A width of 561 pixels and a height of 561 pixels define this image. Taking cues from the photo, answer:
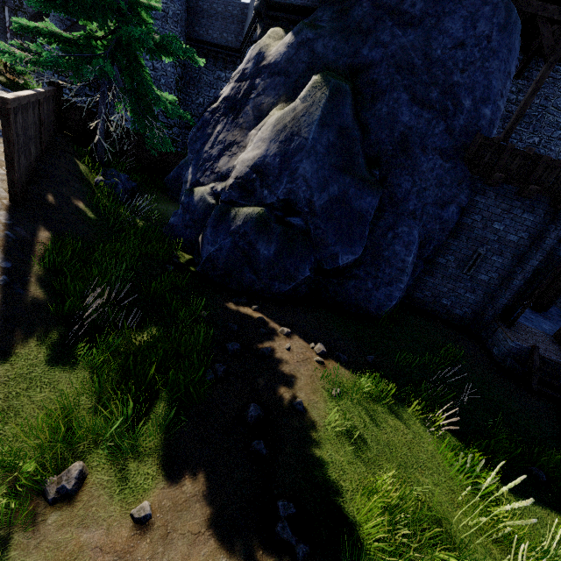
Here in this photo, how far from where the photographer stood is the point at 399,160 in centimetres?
840

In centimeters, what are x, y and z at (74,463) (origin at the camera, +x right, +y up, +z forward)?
(-246, -218, 334)

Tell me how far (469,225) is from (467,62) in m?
4.75

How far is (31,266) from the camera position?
5.11 meters

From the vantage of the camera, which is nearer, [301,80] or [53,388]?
[53,388]

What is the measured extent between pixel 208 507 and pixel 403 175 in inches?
354

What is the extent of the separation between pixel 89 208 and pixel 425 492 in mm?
9661

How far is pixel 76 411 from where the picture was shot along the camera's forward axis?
375 centimetres

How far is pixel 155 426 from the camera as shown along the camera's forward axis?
13.2 ft

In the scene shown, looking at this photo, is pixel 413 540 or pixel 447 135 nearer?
pixel 413 540

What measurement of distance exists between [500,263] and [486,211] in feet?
6.07

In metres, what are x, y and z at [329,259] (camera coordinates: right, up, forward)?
(1.37, 0.60, 7.88)

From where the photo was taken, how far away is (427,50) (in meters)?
8.30

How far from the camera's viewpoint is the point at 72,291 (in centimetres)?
521

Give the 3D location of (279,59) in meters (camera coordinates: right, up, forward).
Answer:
(-0.04, 7.13, 9.03)

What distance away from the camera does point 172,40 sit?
885 cm

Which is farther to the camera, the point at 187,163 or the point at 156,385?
the point at 187,163

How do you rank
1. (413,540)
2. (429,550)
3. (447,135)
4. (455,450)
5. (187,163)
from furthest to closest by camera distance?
(187,163) > (447,135) > (455,450) > (429,550) > (413,540)

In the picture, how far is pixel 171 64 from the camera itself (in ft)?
68.4

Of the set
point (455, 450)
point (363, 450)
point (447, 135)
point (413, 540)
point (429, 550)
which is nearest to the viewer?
point (413, 540)

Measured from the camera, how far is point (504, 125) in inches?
532

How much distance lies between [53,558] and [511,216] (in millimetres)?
12254

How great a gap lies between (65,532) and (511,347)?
1096 centimetres
